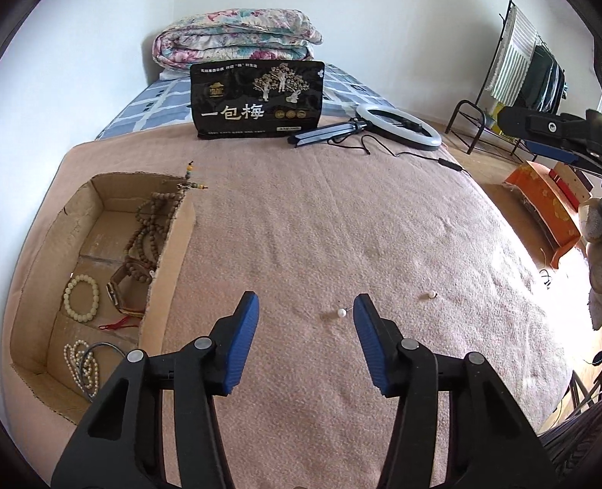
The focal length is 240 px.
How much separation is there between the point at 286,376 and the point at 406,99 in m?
2.09

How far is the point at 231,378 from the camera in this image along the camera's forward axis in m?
0.07

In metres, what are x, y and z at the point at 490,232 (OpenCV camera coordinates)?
(0.361, -0.020, 0.345)

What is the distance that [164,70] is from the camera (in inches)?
27.30

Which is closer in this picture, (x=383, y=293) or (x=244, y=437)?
(x=244, y=437)

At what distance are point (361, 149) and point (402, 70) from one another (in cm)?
158.4

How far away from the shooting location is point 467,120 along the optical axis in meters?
1.64

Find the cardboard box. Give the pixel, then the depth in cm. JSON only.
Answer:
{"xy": [171, 246], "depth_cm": 18.9}

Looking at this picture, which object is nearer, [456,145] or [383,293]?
[383,293]

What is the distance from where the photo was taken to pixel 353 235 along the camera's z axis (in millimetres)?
293

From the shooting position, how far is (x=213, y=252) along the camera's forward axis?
25.1cm

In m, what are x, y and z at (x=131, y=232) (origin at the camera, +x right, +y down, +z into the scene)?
(-0.212, -0.013, 0.239)

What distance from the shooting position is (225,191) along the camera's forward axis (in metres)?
0.31

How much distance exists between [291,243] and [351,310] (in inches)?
3.98

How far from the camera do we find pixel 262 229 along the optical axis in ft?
0.91

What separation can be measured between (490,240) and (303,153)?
0.38 metres

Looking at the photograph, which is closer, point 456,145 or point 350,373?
point 350,373

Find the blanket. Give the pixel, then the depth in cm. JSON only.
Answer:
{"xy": [342, 226], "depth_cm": 29.9}

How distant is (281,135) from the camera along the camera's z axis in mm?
422
